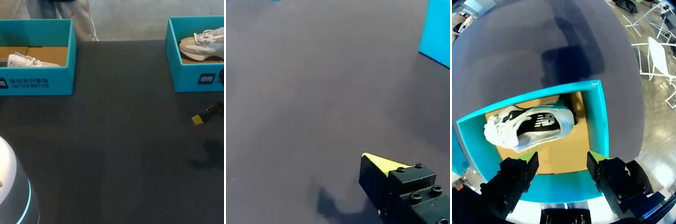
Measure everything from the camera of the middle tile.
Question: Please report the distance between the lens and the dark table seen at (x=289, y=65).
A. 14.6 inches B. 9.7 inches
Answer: A. 14.6 inches

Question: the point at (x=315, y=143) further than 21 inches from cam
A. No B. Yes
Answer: A. No

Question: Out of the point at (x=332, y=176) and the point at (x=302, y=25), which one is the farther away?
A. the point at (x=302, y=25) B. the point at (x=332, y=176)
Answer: A. the point at (x=302, y=25)

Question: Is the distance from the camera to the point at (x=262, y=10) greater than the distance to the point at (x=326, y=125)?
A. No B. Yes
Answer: B. Yes

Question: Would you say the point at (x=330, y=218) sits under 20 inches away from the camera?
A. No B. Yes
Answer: B. Yes

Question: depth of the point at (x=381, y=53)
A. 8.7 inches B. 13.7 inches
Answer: B. 13.7 inches

